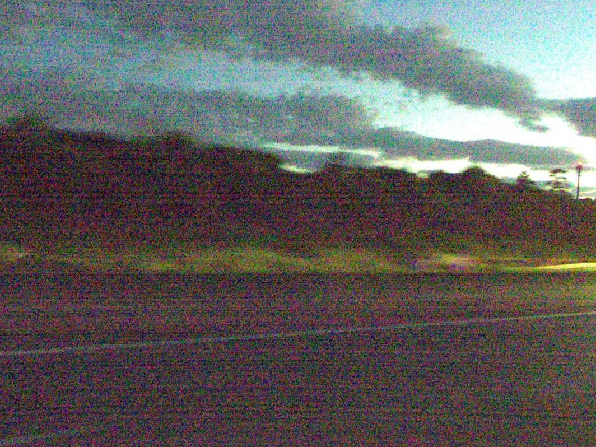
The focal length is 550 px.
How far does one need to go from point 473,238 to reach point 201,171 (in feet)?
89.9

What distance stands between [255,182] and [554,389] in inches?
1381

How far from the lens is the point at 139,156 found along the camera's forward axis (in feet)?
118

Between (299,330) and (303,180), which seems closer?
(299,330)

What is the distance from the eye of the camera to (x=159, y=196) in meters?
34.4

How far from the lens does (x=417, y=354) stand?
804cm

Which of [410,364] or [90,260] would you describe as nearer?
[410,364]

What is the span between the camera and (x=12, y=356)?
690cm

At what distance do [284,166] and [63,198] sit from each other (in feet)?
63.2

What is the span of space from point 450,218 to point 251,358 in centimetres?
4553

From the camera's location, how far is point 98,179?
108ft

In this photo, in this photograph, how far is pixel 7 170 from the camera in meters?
29.6

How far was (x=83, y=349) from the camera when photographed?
7.37 m

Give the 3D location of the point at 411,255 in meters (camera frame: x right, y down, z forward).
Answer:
(8.82, 2.42, 43.91)

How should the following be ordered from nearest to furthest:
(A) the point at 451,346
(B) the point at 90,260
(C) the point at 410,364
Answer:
(C) the point at 410,364
(A) the point at 451,346
(B) the point at 90,260

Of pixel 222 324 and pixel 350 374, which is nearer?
pixel 350 374

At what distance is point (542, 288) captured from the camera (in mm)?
16518

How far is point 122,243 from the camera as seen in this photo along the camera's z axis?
1231 inches

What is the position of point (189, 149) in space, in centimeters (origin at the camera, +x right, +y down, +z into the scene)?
(-788, -513, 3956)

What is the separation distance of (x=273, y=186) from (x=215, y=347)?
106 feet

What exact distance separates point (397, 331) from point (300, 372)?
13.7 feet

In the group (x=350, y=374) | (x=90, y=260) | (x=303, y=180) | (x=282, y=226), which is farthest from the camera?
(x=303, y=180)

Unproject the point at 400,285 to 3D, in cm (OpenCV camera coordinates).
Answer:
(248, 147, 1356)
